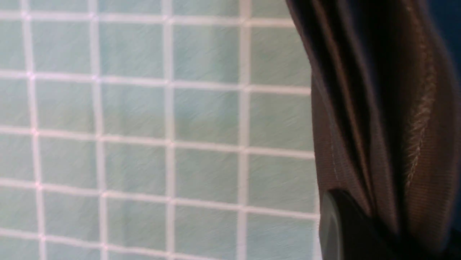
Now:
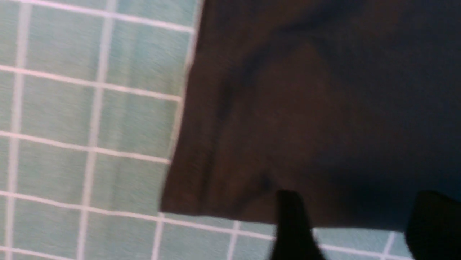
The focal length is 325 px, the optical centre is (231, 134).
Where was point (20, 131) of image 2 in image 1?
[43, 183]
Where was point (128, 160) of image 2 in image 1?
[133, 202]
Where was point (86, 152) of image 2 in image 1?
[97, 197]
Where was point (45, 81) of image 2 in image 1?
[60, 138]
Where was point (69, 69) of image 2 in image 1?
[79, 126]
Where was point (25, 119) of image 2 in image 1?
[47, 172]
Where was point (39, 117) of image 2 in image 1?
[58, 170]
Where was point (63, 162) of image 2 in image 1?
[79, 207]
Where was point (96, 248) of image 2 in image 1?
out of view
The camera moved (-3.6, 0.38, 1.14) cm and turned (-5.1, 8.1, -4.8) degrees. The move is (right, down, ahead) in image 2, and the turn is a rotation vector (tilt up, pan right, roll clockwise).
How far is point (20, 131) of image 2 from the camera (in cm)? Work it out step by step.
Same point in image 1: (43, 183)
Lens distortion: small
Without the rotation = (43, 183) rotated by (5.1, -8.1, 4.8) degrees = (-25, 138)
Disparity in x = -25 − 20 = -45 px
Pixels from centre = -25 − 231 = -256 px
Depth = (focal length × move right − pixels from centre × move ahead) / disparity = (325 × (-3.6) − (-256) × 1.14) / (-45) = (-1170 − (-291.84)) / (-45) = -878.16 / (-45) = 19.5 cm
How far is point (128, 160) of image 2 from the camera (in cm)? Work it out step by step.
Same point in image 1: (133, 202)
Lens distortion: small
Without the rotation = (133, 202) rotated by (5.1, -8.1, 4.8) degrees = (78, 164)
Disparity in x = 78 − 128 = -50 px
Pixels from centre = 78 − 231 = -153 px
Depth = (focal length × move right − pixels from centre × move ahead) / disparity = (325 × (-3.6) − (-153) × 1.14) / (-50) = (-1170 − (-174.42)) / (-50) = -995.58 / (-50) = 19.9 cm
